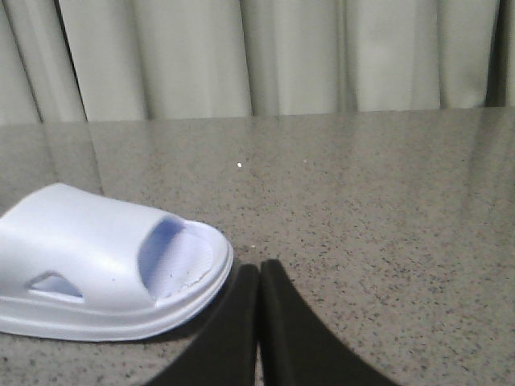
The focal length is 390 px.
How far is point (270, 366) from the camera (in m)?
0.08
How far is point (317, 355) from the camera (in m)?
0.07
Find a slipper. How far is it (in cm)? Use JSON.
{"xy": [97, 268], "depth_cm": 20.8}
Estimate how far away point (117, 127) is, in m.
0.60
